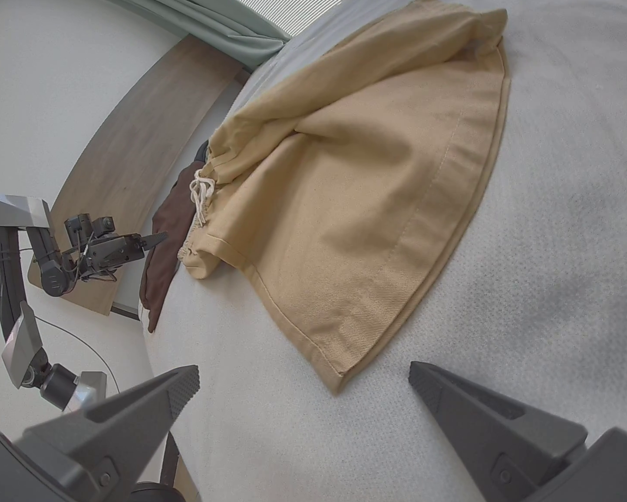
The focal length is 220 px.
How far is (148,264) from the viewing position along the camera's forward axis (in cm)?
50.9

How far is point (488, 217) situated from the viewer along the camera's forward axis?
0.257 ft

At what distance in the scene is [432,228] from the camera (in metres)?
0.091

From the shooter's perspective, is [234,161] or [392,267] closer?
[392,267]

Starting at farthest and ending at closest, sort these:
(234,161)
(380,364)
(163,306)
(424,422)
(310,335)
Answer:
(163,306) → (234,161) → (310,335) → (380,364) → (424,422)

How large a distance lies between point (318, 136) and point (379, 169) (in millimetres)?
91

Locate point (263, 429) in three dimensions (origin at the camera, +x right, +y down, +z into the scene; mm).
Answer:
(-29, 109, 113)

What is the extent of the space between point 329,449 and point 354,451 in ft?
0.045

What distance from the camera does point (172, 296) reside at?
0.378m

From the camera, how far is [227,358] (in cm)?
16.8

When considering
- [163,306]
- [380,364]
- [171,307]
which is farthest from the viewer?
[163,306]

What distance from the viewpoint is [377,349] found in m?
0.091

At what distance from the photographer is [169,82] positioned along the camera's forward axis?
0.834 metres

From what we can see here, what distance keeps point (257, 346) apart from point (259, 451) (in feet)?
0.229

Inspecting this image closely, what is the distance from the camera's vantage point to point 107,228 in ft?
0.997

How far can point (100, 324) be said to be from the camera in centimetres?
65.6

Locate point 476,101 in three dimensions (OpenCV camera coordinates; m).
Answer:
(0.092, -0.084, 0.096)

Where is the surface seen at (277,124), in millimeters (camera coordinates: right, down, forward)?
(-36, -130, 213)

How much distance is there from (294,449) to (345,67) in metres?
0.246

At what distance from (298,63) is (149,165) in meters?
0.781

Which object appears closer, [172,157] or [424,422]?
[424,422]

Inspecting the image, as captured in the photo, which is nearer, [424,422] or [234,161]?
[424,422]
